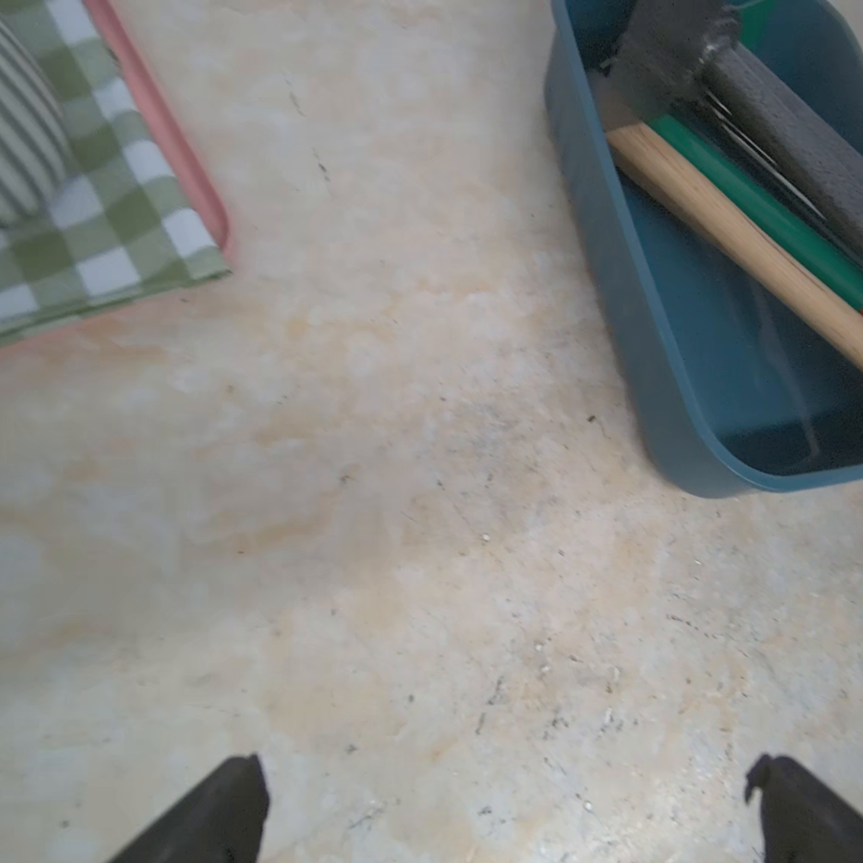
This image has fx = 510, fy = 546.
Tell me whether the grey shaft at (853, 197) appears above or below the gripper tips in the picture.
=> above
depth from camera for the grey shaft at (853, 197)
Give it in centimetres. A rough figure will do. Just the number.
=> 30
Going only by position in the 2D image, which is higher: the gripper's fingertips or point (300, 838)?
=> the gripper's fingertips
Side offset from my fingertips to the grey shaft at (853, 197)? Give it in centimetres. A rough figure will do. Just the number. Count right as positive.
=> 21
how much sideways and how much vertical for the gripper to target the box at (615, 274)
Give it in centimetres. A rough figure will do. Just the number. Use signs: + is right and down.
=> [7, -5]
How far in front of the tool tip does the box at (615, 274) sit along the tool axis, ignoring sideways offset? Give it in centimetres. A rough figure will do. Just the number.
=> 25
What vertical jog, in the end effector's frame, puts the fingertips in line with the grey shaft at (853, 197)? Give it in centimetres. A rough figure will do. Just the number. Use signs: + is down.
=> -9
